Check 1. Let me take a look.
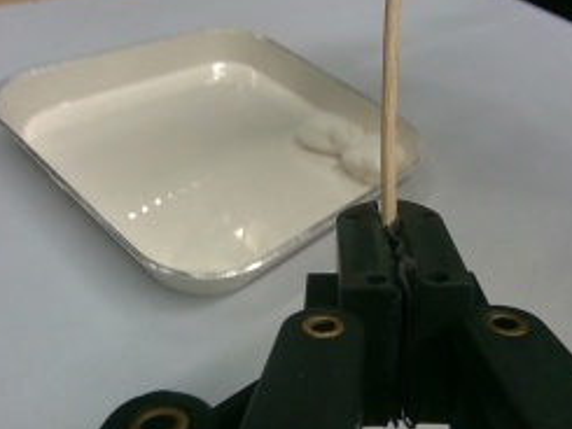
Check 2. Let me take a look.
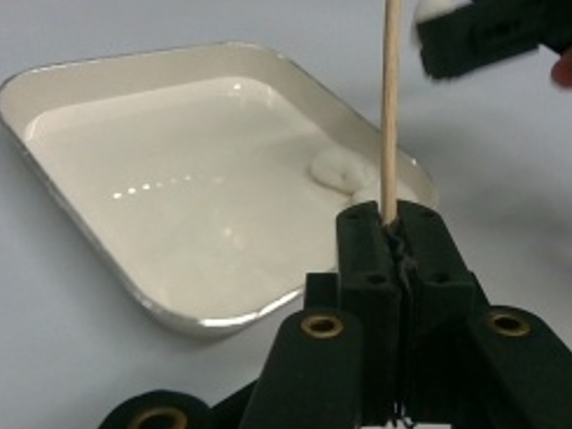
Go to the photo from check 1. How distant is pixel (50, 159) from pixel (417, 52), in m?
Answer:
roughly 0.254 m
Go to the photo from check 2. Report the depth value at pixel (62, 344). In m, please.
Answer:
Approximately 0.162 m.
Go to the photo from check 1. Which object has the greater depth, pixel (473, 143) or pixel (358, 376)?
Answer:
Pixel (473, 143), by depth.
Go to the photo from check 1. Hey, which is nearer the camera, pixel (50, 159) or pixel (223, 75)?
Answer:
The closer one is pixel (50, 159).
